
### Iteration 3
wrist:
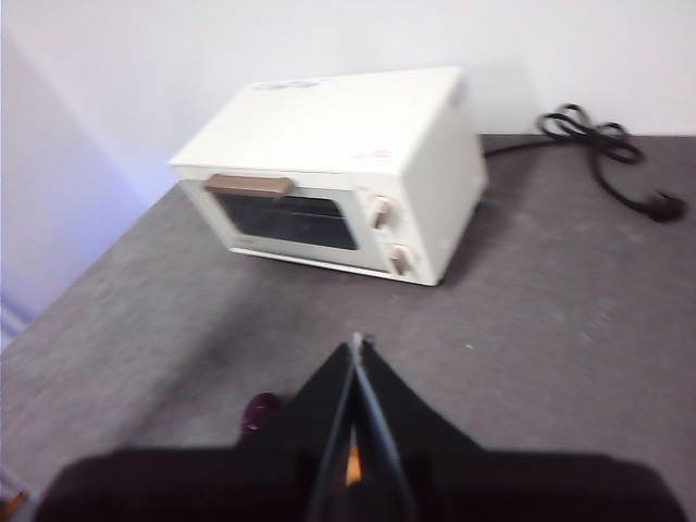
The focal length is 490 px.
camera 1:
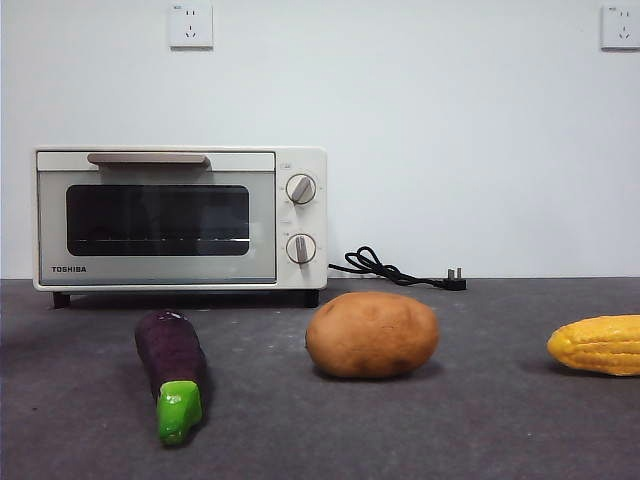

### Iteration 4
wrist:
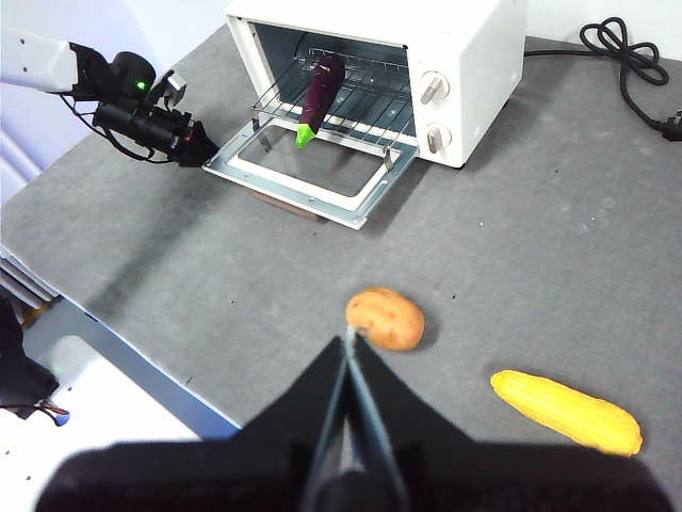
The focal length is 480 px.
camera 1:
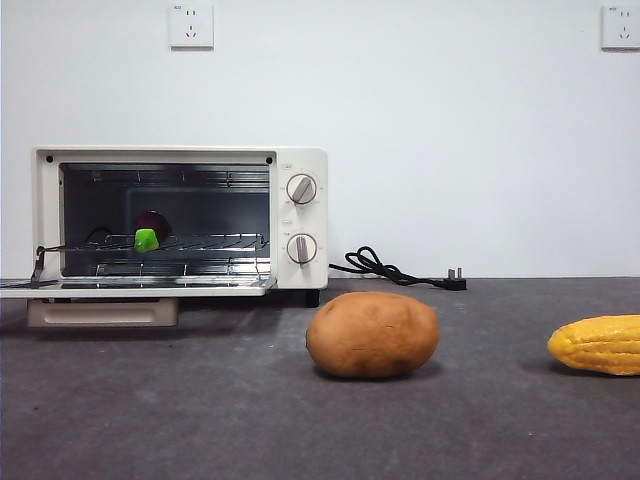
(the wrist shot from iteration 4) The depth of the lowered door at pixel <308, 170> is seventy-four centimetres.
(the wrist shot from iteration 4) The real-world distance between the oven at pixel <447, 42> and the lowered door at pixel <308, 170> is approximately thirty centimetres.
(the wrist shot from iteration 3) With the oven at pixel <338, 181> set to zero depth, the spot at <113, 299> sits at thirty centimetres.
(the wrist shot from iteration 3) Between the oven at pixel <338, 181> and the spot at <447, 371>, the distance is twenty-four centimetres.
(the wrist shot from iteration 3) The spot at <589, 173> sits sixty-nine centimetres from the camera.
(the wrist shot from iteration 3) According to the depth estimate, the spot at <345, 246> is sixty-three centimetres from the camera.
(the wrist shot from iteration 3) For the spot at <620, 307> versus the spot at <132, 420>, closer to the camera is the spot at <620, 307>.
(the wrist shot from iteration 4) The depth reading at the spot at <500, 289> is fifty-six centimetres.
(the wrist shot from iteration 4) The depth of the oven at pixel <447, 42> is fifty-two centimetres.
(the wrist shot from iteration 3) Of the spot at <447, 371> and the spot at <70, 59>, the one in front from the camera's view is the spot at <447, 371>.
